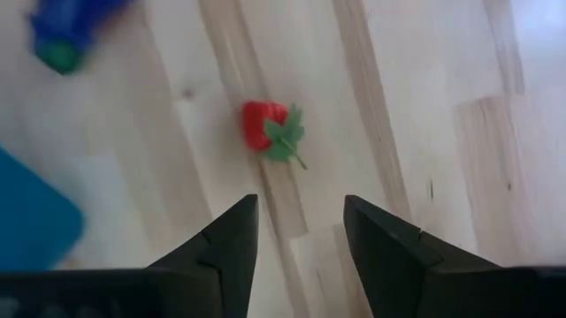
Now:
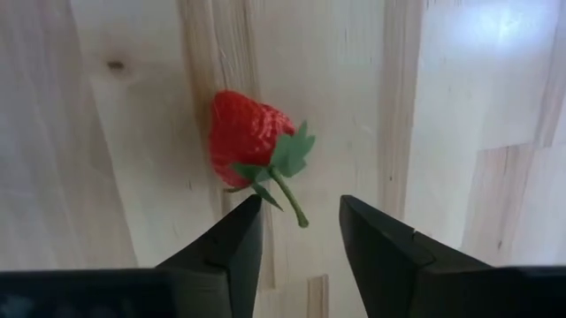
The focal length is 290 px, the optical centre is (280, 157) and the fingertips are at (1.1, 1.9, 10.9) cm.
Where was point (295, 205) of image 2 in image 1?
[299, 159]
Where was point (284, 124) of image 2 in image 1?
[281, 110]
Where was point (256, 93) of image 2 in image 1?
[265, 92]
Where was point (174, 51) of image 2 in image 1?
[216, 80]
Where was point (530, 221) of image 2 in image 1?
[533, 162]
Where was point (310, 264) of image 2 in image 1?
[332, 213]
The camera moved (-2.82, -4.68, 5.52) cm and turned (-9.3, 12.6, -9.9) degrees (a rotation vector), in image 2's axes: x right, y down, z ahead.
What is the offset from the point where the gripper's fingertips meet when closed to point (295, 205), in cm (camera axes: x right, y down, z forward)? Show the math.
In image 1: (299, 159)
Lens distortion: small
Without the rotation = (299, 159) rotated by (9.3, -12.6, 9.9) degrees = (238, 109)
Parallax in y = 109 − 205 = -96 px
Pixels from centre = 109 − 157 = -48 px
Depth = (focal length × move down − pixels from centre × move ahead) ÷ parallax = (290 × (-4.68) − (-48) × 5.52) ÷ (-96) = (-1357.2 − (-264.96)) ÷ (-96) = -1092.24 ÷ (-96) = 11.4 cm
Right of the camera = (x − centre x) × depth ÷ focal length = (295 − 280) × 11.4 ÷ 290 = 0.6 cm
Down from the camera = (y − centre y) × depth ÷ focal length = (205 − 157) × 11.4 ÷ 290 = 1.9 cm
Offset = (right, down, depth) − fingertips = (0.6, 1.9, 11.4) − (1.1, 1.9, 10.9) = (-0.5, 0.0, 0.5) cm
Is that point where the fingertips would close? maybe
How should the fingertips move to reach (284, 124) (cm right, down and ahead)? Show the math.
In image 1: (281, 110)
Lens distortion: small
Without the rotation = (281, 110) rotated by (9.3, -12.6, 9.9) degrees = (228, 54)
Parallax in y = 54 − 124 = -70 px
Pixels from centre = 54 − 157 = -103 px
Depth = (focal length × move down − pixels from centre × move ahead) ÷ parallax = (290 × (-4.68) − (-103) × 5.52) ÷ (-70) = (-1357.2 − (-568.56)) ÷ (-70) = -788.64 ÷ (-70) = 11.3 cm
Right of the camera = (x − centre x) × depth ÷ focal length = (284 − 280) × 11.3 ÷ 290 = 0.2 cm
Down from the camera = (y − centre y) × depth ÷ focal length = (124 − 157) × 11.3 ÷ 290 = -1.3 cm
Offset = (right, down, depth) − fingertips = (0.2, -1.3, 11.3) − (1.1, 1.9, 10.9) = (-0.9, -3.2, 0.4) cm
Is that point where the fingertips would close? no
